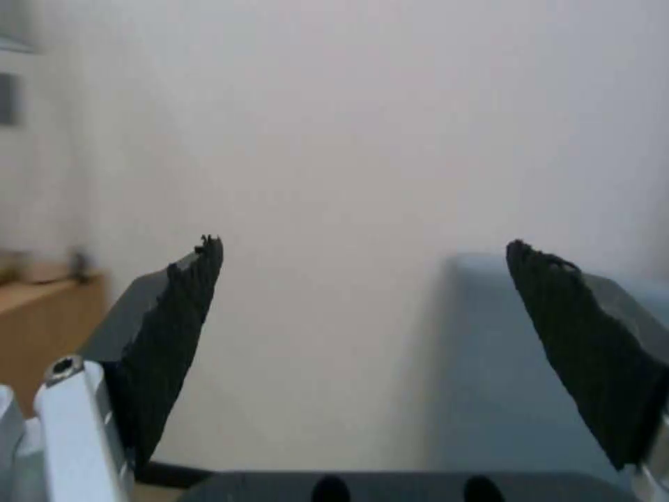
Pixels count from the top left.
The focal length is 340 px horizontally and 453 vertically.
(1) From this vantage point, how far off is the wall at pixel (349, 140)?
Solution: 79.1 centimeters
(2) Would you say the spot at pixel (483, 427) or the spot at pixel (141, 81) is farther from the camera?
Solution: the spot at pixel (141, 81)
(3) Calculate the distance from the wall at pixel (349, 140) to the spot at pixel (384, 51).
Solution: 16.5 centimeters
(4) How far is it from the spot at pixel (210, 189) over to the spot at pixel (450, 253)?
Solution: 58.8 centimeters
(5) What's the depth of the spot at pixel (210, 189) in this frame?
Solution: 81.8 centimeters
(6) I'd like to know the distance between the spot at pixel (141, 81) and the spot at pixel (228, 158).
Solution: 24.3 centimeters
